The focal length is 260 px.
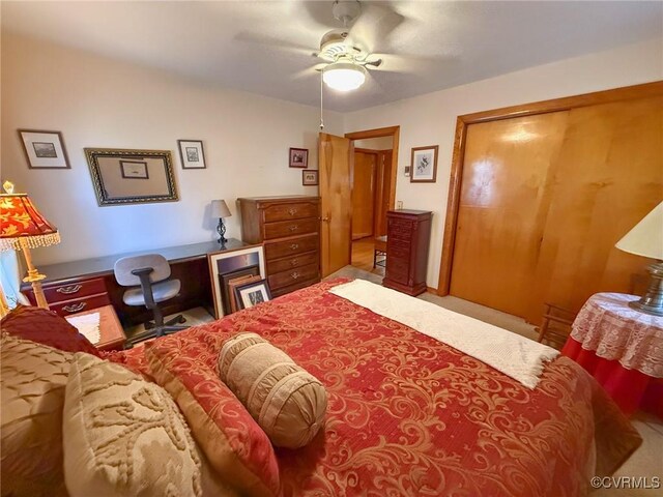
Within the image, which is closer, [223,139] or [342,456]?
[342,456]

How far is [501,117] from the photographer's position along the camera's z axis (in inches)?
102

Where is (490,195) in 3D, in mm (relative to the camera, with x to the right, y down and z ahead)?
(1694, -568, 2814)

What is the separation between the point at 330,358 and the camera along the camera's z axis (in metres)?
1.20

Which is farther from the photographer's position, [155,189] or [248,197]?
[248,197]

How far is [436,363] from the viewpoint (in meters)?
1.16

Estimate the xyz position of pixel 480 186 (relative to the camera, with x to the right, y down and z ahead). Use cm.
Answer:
(162, -67, 288)

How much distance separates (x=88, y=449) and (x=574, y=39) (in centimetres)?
312

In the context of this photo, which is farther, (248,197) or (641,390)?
(248,197)

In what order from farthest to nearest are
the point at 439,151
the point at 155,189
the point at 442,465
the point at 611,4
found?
1. the point at 439,151
2. the point at 155,189
3. the point at 611,4
4. the point at 442,465

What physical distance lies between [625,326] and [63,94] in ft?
13.6

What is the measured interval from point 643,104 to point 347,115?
10.0 ft

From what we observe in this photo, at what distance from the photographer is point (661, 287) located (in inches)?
61.9

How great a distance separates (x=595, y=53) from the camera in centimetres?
205

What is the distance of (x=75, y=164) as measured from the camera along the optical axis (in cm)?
219

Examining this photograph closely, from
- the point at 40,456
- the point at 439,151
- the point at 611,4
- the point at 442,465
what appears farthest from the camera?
the point at 439,151

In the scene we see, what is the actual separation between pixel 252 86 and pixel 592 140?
3149 millimetres

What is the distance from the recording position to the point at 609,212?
2.09m

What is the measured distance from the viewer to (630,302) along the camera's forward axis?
167 cm

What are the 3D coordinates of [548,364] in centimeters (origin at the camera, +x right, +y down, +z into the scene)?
(92, 50, 112)

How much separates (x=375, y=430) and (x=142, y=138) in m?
2.97

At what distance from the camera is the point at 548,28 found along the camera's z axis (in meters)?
1.71

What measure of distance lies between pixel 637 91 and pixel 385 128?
224cm
